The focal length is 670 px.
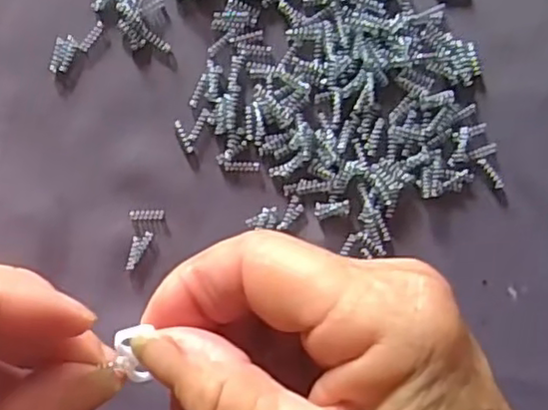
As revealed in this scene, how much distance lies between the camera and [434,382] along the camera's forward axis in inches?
5.84

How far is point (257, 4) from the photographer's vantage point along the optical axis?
231mm

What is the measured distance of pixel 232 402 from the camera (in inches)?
6.18

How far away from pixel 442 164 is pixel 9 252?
0.491 feet

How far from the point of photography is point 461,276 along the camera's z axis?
0.237 metres

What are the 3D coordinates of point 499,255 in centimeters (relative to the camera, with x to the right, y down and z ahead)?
(7.6, 1.7, 23.8)

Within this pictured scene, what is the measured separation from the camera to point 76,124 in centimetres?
22.6

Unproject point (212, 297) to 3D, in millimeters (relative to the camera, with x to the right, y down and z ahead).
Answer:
(-16, 24, 170)

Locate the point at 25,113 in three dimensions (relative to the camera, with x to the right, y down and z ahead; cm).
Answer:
(-8.5, -3.2, 22.3)

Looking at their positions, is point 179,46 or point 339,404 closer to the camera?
point 339,404

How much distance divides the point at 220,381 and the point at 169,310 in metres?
0.025

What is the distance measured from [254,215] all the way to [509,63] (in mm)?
101

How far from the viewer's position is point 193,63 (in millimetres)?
229

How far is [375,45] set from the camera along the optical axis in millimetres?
232

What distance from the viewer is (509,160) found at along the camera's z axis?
23.8 centimetres

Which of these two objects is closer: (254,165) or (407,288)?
(407,288)

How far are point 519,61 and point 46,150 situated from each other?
0.164m

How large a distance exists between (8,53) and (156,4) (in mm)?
54

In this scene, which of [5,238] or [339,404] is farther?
[5,238]

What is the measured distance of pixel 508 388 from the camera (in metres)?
0.237
